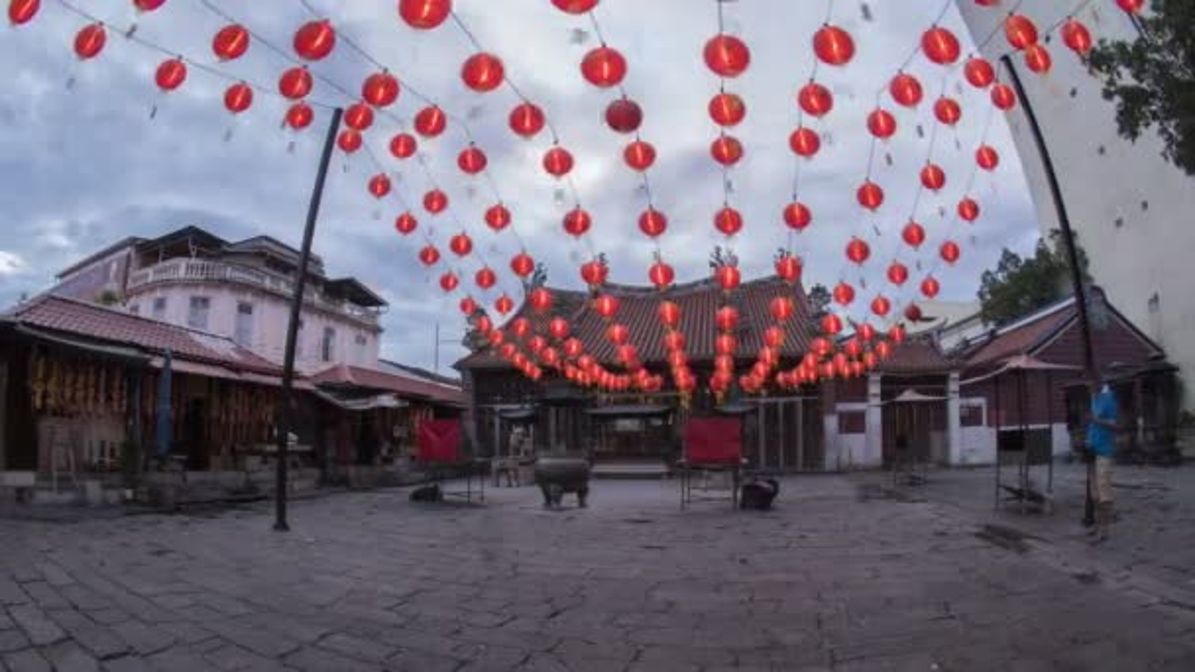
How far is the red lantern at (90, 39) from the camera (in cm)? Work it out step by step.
Opposite edges: (90, 23), (90, 58)
True size ≈ 28.2 cm
Apparent size = 58 - 23 = 35 px
Focal length ≈ 660 px
Depth = focal length * true size / apparent size = 660 * 28.2 / 35 = 531.8 cm
